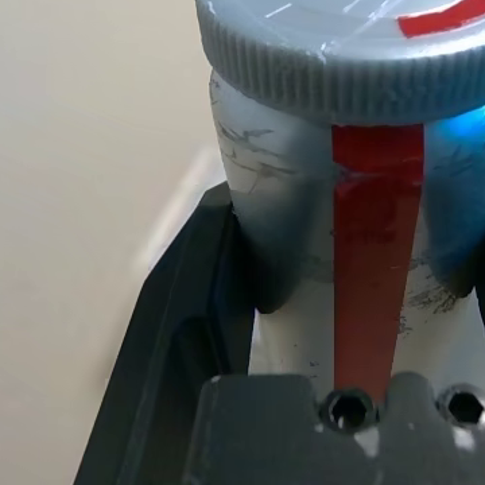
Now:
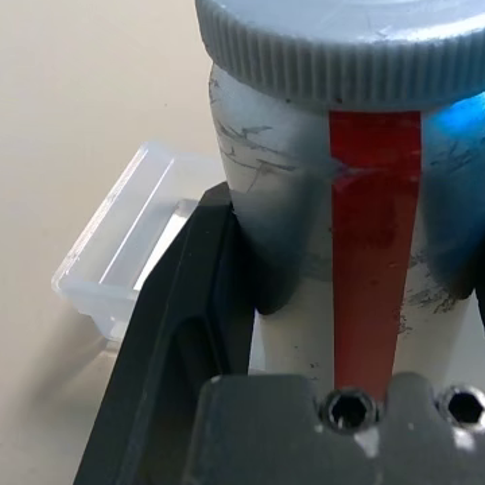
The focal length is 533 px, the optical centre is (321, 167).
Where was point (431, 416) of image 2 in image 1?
on the gripper
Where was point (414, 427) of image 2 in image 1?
on the gripper
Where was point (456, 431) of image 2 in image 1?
on the gripper
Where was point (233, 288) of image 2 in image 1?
on the gripper
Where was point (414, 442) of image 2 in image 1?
on the gripper
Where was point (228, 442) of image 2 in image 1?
on the gripper
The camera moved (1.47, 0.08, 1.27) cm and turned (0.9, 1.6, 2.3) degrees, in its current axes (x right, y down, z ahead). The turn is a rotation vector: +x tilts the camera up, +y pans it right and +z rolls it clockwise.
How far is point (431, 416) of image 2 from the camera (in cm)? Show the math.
Match in image 1: it moves with the camera, so can't triangulate
Estimated depth ≈ 5.7 cm
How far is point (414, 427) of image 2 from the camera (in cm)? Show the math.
Match in image 1: it moves with the camera, so can't triangulate
Estimated depth ≈ 5.6 cm
